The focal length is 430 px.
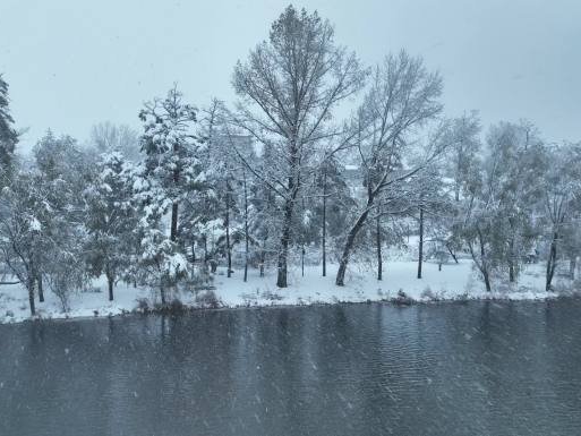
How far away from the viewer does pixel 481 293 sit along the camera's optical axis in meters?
30.7

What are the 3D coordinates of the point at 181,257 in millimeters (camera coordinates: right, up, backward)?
(-6590, -2393, -25673)

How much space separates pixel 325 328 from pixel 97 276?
45.9ft

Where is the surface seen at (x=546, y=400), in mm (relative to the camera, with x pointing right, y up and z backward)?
(8229, -5874, -14231)

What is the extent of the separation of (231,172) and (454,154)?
54.4 ft

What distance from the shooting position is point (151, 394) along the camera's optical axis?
1418cm

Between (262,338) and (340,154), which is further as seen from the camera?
(340,154)

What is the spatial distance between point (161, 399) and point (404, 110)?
22.0 m

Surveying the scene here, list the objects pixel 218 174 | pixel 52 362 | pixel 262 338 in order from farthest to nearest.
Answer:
pixel 218 174, pixel 262 338, pixel 52 362

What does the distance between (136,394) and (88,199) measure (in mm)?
14451

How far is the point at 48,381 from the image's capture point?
603 inches

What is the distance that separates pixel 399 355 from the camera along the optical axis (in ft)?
61.1

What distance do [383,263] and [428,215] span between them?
6.44 meters

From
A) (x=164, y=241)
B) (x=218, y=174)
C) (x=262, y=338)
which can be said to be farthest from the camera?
(x=218, y=174)

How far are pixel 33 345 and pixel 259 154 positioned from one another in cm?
2000

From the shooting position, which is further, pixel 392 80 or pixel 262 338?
pixel 392 80

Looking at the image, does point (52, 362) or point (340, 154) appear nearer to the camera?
point (52, 362)

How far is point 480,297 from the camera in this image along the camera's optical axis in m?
30.4

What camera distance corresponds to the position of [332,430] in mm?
11888

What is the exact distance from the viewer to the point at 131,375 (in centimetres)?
1593

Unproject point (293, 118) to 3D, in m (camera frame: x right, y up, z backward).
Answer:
(0.20, 6.45, -27.79)

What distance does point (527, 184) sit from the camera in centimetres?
3167

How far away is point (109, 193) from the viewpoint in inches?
1006
